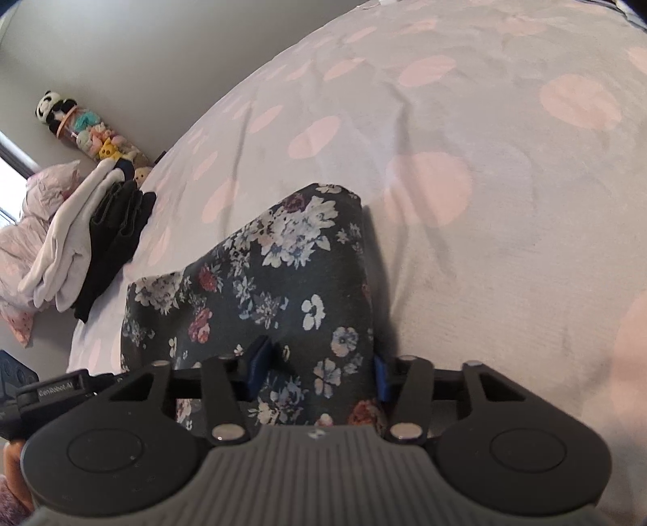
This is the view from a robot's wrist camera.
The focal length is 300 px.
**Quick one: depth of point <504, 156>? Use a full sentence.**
Measured from the camera, point <504, 156> is 14.9 centimeters away.

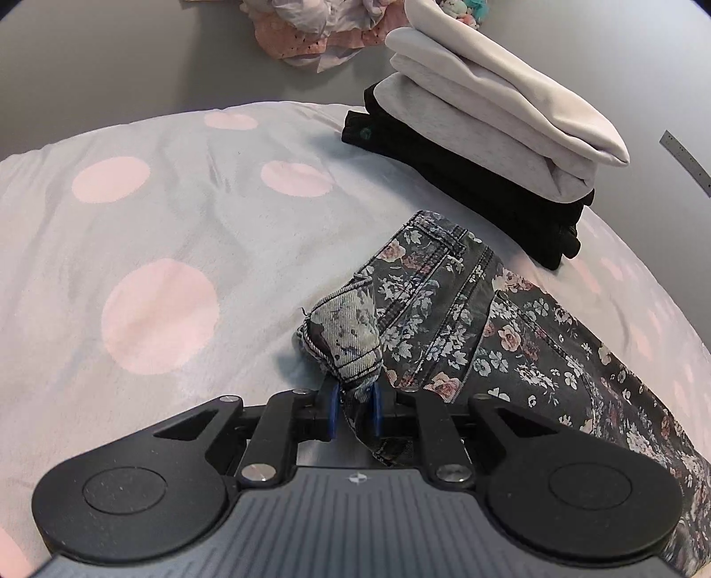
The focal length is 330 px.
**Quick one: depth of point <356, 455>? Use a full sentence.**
Measured from the camera, point <356, 455> is 14.2 centimeters away.

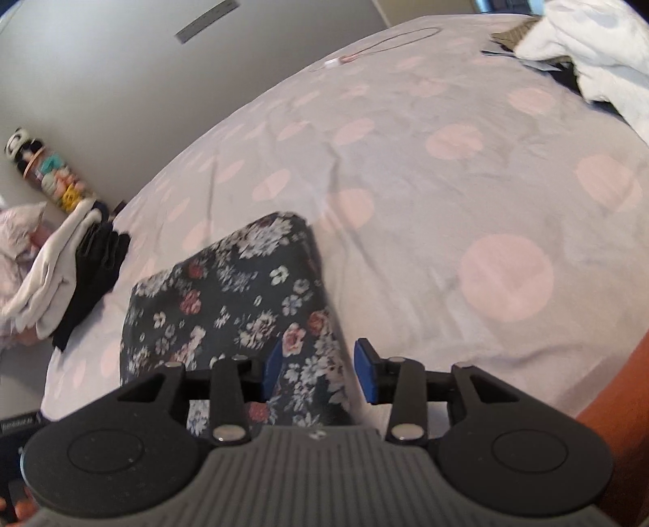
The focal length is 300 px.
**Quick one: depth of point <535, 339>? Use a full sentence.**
Measured from the camera, point <535, 339> is 14.4 centimeters away.

